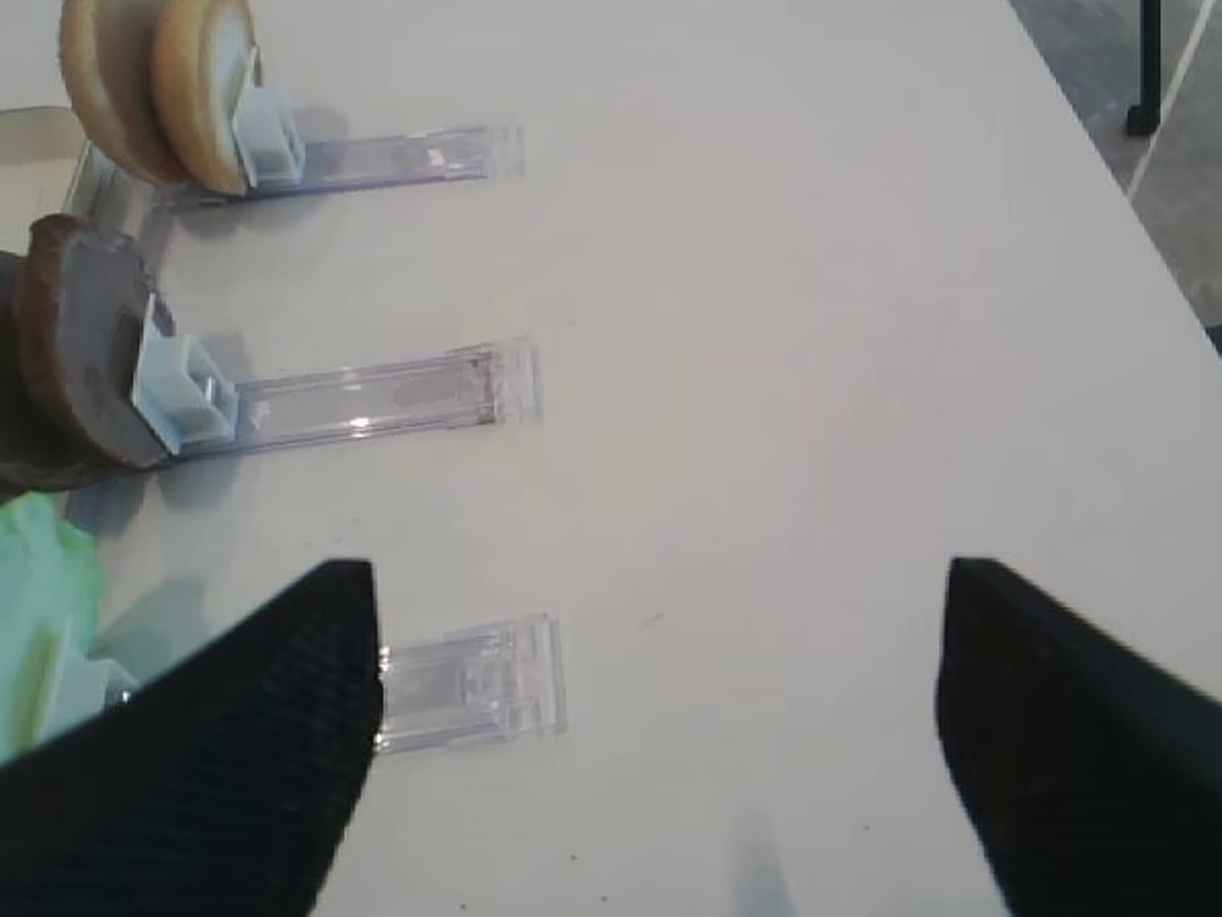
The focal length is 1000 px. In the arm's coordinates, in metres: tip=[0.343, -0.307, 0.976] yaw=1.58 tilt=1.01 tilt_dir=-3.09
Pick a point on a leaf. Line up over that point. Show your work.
Leaf: at (37, 604)
Where the gripper would land: (698, 915)
Offset right in the image ~ -0.172 m
Offset up in the image ~ 0.067 m
Image right, in the arm's axes = (cos(yaw), sin(yaw)) = (cos(1.58), sin(1.58)) = (-0.009, 1.000)
Image up, in the arm's axes = (-sin(yaw), cos(yaw)) = (-1.000, -0.009)
Move = offset right * image right + offset up * image up = -0.172 * (-0.009, 1.000) + 0.067 * (-1.000, -0.009) = (-0.065, -0.173) m
Target = tip + move = (0.343, -0.307) + (-0.065, -0.173) = (0.278, -0.480) m
Distance to move = sqrt((-0.065)**2 + (-0.173)**2) = 0.185 m
Already lined up (within 0.02 m)? 0.185 >= 0.02, so no
